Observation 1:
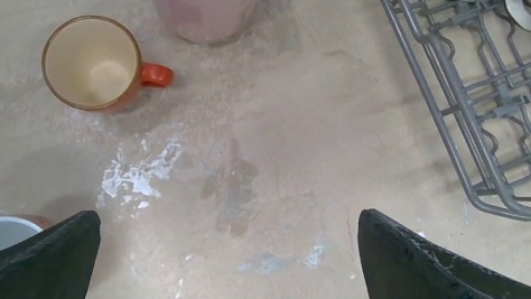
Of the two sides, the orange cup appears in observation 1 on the left.
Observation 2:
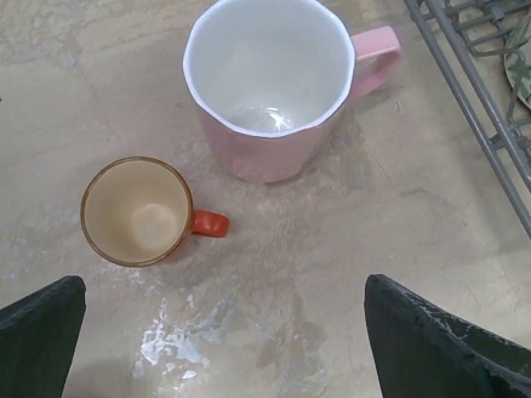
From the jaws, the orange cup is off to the left as seen in the photo.
